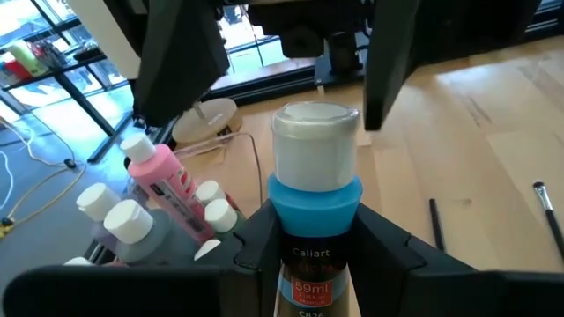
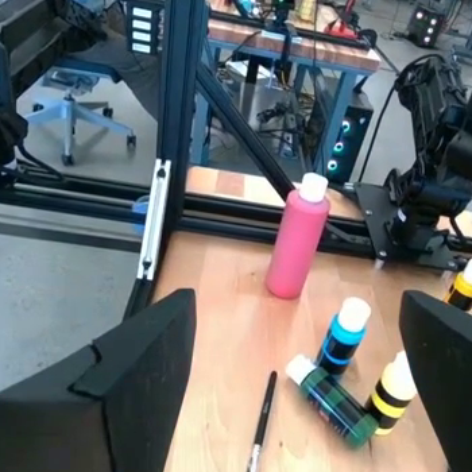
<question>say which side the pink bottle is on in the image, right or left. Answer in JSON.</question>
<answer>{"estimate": "right"}</answer>
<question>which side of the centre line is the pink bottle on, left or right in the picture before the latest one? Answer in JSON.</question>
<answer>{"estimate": "left"}</answer>
